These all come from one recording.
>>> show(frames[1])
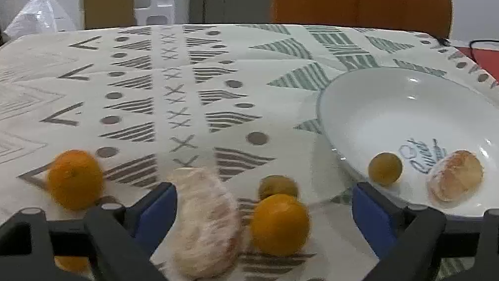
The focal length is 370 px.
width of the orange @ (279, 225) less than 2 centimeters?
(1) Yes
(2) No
2
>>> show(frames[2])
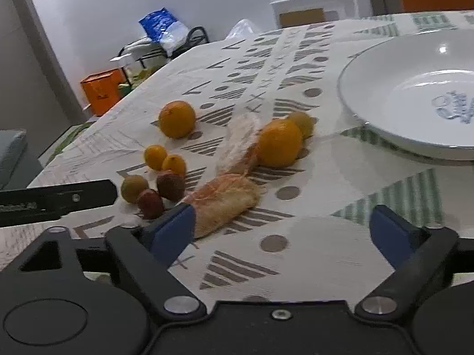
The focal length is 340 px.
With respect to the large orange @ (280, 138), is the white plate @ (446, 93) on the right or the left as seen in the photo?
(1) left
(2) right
2
